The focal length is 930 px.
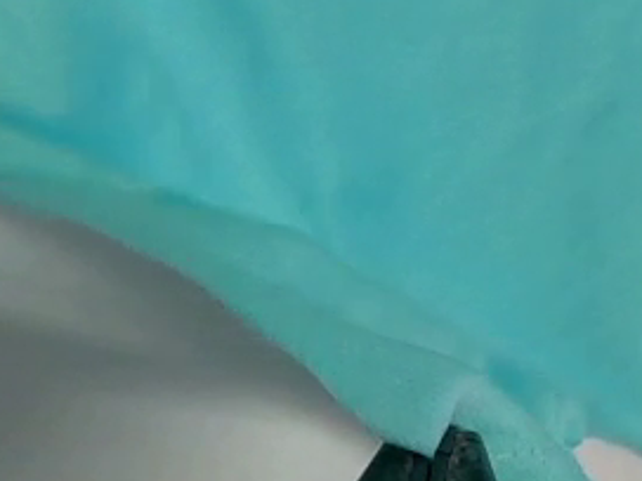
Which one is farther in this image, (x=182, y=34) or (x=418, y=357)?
(x=418, y=357)

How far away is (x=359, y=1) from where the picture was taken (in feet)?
0.73

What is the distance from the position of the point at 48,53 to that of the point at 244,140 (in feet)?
0.15

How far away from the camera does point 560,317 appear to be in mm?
268

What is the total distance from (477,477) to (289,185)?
0.12 metres

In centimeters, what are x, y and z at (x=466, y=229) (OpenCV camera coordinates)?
(3.9, -0.3, 24.9)

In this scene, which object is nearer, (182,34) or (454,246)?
(182,34)

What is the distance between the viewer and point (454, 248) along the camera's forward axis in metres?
0.25

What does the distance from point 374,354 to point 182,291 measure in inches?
1.95

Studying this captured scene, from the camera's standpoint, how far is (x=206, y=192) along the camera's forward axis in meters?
0.22

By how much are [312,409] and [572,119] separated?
0.10m

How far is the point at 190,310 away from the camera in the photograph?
22.9 cm

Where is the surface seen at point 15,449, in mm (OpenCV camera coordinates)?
(-70, 49, 224)

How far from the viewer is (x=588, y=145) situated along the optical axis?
25.3 cm

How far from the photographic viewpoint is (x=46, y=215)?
0.21 meters

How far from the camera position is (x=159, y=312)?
0.23m

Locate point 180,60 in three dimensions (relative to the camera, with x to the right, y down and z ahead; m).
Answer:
(-0.029, -0.038, 0.212)

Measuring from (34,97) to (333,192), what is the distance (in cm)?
7.0

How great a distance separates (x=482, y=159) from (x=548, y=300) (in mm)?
50

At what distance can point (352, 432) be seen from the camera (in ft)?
0.83
